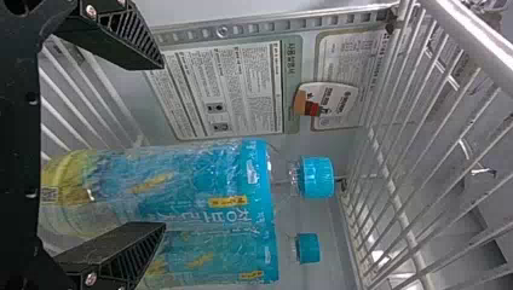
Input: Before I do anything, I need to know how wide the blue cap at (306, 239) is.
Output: About 2.3 centimeters.
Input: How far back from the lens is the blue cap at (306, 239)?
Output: About 27.8 centimeters.
